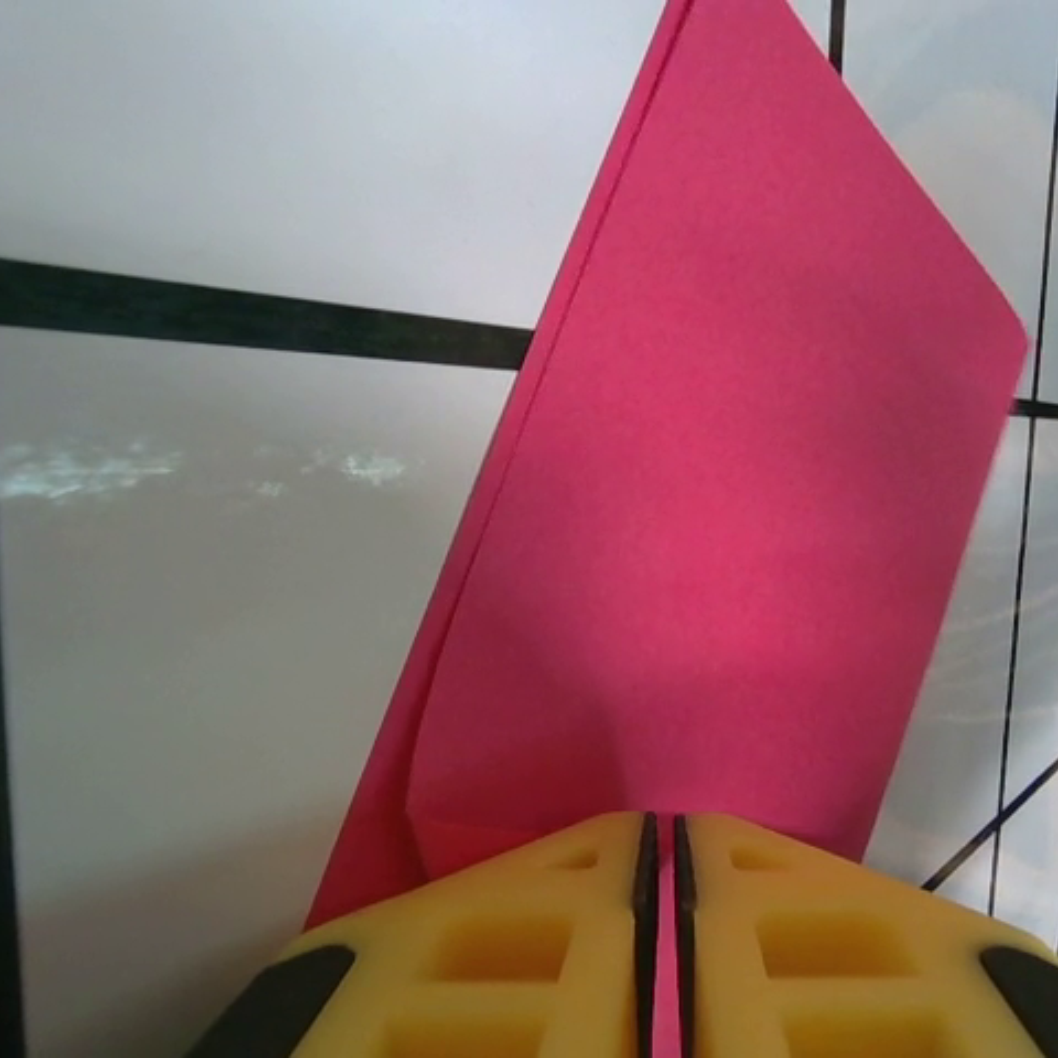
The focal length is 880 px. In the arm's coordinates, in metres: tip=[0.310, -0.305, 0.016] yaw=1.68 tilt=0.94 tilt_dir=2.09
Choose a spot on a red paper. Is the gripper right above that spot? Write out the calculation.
Red paper: pixel (684, 618)
Spot straight below the gripper: (607, 828)
Offset right in the image ~ 0.012 m
Offset up in the image ~ 0.022 m
Image right, in the arm's axes = (cos(yaw), sin(yaw)) = (cos(1.68), sin(1.68)) = (-0.109, 0.994)
Image up, in the arm's axes = (-sin(yaw), cos(yaw)) = (-0.994, -0.109)
Move = offset right * image right + offset up * image up = 0.012 * (-0.109, 0.994) + 0.022 * (-0.994, -0.109) = (-0.023, 0.010) m
New position = tip + move = (0.310, -0.305) + (-0.023, 0.010) = (0.287, -0.295) m
Distance to move = sqrt((-0.023)**2 + 0.010**2) = 0.025 m
Lined up (within 0.02 m)? 0.025 >= 0.02, so no
